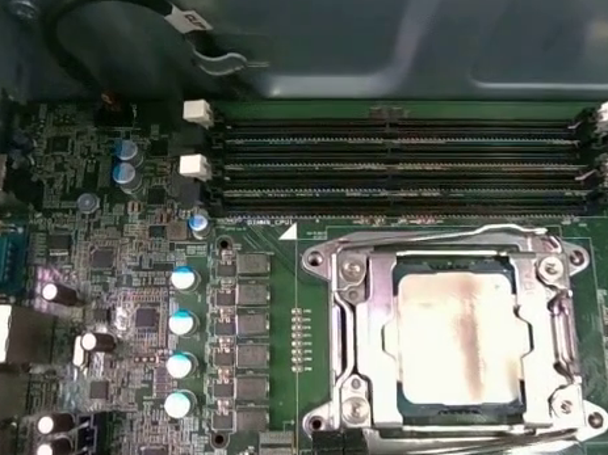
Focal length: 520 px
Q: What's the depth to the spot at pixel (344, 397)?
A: 0.17 metres
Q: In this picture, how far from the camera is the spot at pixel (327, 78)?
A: 0.20 metres
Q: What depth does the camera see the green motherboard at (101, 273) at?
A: 0.18 metres
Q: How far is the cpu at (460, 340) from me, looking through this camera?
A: 0.17 metres
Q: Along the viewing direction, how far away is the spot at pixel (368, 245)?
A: 0.18 metres
